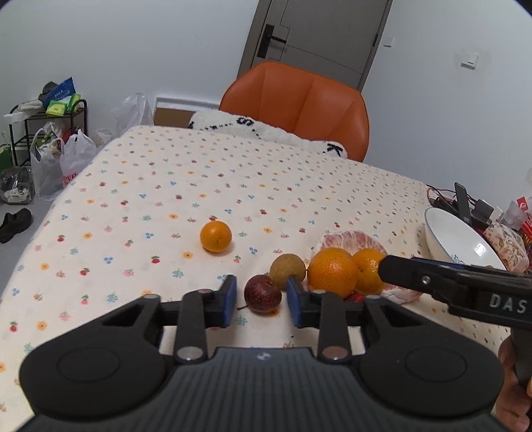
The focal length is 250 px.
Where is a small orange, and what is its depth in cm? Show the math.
Location: (215, 236)
Edges: (210, 252), (221, 221)
Span in pixels = √((221 − 210)² + (252 − 221)²) = 33 px
Physical span ≈ 2.6 cm
Distance from the camera = focal length × physical span / span in pixels = 250 × 2.6 / 33 = 19.7 cm
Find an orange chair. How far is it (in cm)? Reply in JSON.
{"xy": [299, 106], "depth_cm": 76.1}
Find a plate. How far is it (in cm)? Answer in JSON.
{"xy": [452, 233], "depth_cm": 33.1}
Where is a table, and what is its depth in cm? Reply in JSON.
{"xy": [150, 199], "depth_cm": 22.8}
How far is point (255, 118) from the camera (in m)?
0.76
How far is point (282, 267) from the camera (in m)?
0.18
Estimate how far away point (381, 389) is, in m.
0.04
